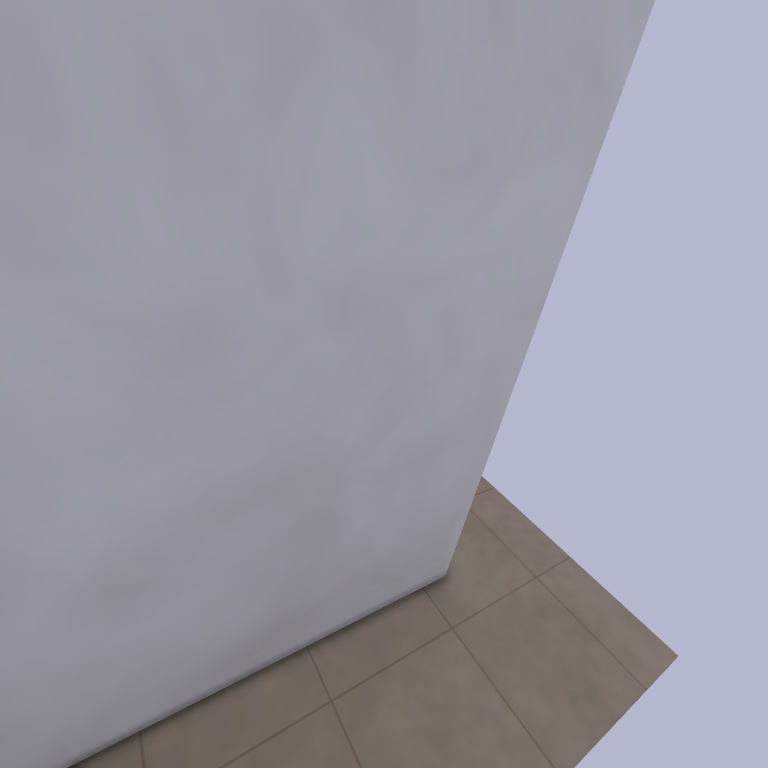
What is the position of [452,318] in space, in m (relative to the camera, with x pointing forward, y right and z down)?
(0.832, 0.134, -0.128)

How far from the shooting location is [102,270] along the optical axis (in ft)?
1.58

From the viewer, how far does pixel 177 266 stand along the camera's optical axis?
0.52 meters

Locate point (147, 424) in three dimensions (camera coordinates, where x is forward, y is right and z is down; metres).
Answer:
(0.601, -0.335, 0.057)

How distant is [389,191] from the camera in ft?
2.05

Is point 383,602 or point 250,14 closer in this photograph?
point 250,14

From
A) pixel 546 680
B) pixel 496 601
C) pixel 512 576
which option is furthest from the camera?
pixel 512 576

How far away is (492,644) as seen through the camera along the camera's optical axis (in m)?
1.25

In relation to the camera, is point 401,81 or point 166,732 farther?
point 166,732

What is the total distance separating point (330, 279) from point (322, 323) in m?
0.07

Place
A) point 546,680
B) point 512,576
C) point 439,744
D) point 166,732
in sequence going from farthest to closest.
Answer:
point 512,576, point 546,680, point 439,744, point 166,732

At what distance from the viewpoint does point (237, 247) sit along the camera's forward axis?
0.55 m

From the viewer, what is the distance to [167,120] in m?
0.45

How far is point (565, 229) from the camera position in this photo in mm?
884

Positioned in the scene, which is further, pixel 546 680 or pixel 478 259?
pixel 546 680

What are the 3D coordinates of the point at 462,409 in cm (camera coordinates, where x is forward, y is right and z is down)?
(100.3, 18.5, 6.0)

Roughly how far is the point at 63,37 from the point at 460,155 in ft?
1.63

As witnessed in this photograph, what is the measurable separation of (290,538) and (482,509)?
1052 mm

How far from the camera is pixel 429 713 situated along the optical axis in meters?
1.06

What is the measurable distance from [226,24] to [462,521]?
4.048ft

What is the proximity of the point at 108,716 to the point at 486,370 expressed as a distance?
1068 mm

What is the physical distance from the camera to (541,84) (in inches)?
26.68

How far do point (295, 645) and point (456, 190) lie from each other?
1148 millimetres
